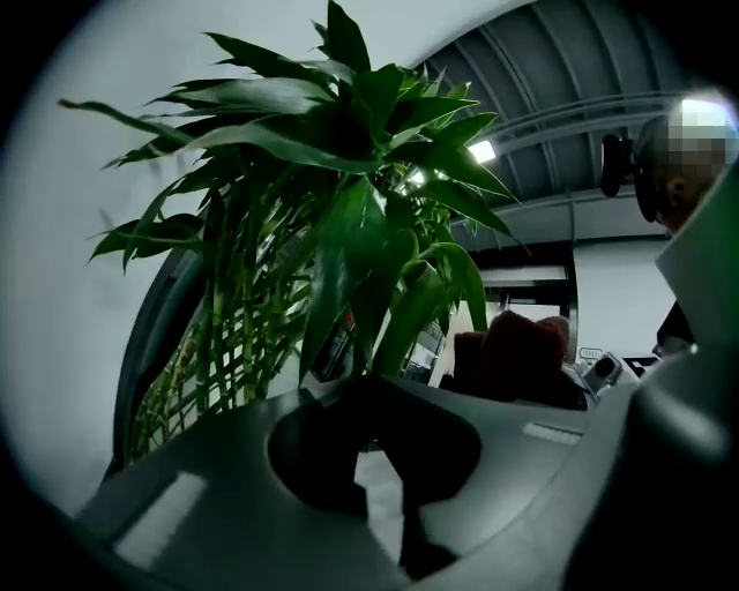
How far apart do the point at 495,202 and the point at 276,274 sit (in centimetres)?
259.3

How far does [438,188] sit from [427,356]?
2.604 metres

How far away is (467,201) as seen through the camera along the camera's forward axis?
0.683ft

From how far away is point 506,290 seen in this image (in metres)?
2.116

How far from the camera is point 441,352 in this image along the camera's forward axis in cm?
267.9

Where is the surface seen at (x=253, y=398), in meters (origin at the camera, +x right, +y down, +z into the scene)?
(-0.203, 0.187, 0.245)

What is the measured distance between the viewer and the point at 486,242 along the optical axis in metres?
2.053

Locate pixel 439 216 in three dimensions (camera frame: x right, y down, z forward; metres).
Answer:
(0.173, -0.189, 0.391)

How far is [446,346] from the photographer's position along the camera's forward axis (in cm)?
275.5

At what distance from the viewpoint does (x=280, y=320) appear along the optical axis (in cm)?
24.8

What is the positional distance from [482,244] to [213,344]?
2.724 m

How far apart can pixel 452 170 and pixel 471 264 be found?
146 millimetres

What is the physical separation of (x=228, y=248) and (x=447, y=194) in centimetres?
34.1

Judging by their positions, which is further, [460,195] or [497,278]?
[497,278]

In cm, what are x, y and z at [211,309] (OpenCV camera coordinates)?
(-23.8, 2.6, 21.1)

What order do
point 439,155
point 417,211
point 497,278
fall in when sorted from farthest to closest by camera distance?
point 497,278
point 417,211
point 439,155

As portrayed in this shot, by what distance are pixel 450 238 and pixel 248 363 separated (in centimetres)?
45.6

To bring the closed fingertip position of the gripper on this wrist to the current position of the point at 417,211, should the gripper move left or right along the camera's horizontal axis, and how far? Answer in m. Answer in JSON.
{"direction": "right", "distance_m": 0.103}

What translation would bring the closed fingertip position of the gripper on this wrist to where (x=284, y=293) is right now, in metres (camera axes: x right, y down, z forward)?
(-0.127, -0.052, 0.122)

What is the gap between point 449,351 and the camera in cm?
281.2

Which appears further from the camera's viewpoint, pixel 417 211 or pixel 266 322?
pixel 417 211

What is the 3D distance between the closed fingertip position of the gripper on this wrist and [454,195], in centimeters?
26.3

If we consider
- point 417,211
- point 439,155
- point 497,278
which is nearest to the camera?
point 439,155

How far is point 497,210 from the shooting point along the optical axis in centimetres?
162.9

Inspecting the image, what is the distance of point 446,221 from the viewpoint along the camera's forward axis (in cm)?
39.1
